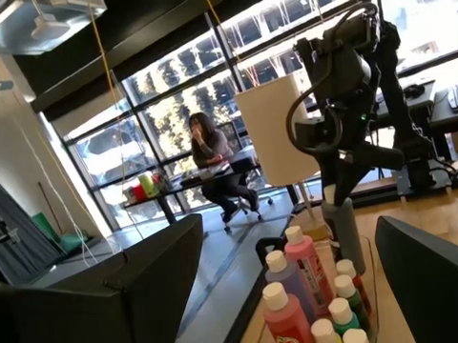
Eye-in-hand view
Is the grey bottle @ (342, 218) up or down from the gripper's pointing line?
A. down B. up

A

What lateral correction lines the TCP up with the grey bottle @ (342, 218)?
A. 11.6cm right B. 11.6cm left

A

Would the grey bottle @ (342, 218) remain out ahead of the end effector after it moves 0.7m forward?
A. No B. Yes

A

